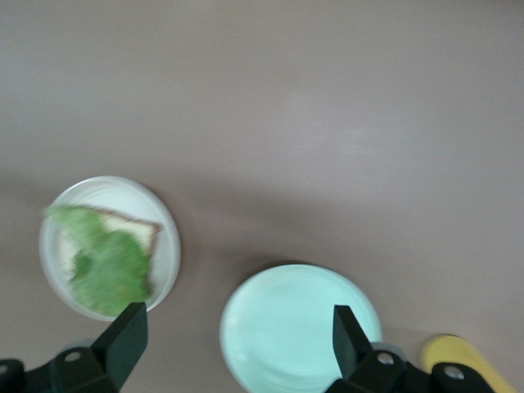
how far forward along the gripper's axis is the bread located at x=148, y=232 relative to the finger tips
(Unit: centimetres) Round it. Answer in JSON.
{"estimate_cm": 26}
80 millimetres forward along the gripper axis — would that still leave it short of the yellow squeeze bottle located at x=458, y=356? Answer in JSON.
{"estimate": true}
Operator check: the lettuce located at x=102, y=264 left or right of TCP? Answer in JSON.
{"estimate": "left"}
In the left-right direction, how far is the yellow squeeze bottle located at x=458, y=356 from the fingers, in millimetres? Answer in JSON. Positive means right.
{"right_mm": 238}
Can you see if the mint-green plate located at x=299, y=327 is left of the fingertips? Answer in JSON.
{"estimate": false}
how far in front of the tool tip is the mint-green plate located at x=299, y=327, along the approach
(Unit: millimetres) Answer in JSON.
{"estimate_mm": 242}
